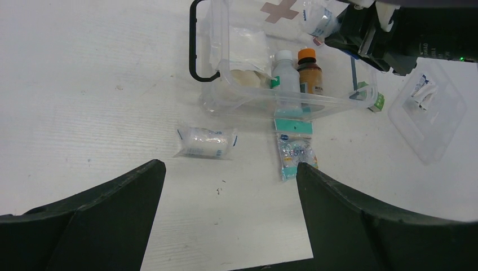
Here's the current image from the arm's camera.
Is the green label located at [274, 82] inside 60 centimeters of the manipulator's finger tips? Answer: yes
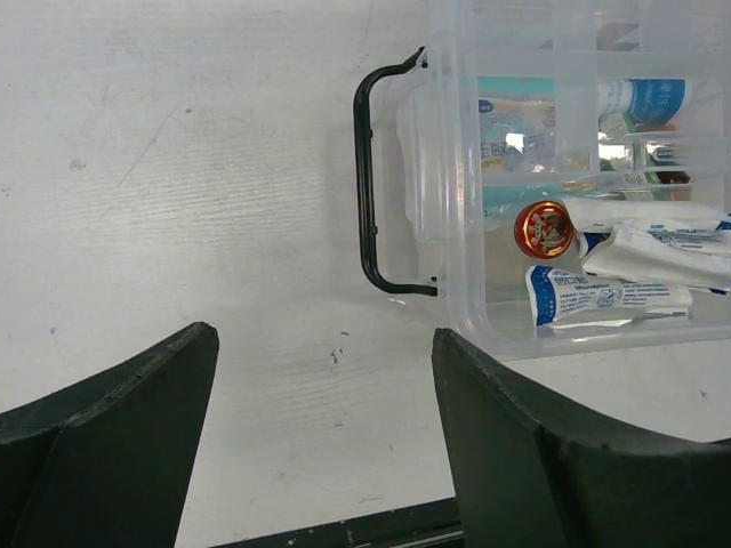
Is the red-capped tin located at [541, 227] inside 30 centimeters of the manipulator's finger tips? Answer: yes
